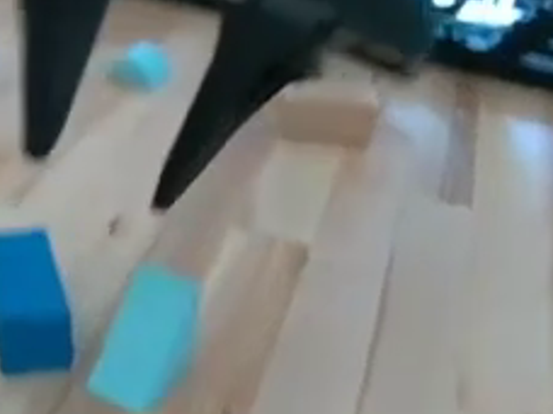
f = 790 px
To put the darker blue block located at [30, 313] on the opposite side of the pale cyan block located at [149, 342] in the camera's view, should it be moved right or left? right
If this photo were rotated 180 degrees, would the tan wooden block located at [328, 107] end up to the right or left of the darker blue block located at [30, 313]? left
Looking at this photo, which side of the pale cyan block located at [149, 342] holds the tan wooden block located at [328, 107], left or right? right
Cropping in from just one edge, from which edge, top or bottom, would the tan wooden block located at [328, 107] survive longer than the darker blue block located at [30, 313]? bottom
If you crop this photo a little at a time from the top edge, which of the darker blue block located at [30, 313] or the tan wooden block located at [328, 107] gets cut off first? the tan wooden block
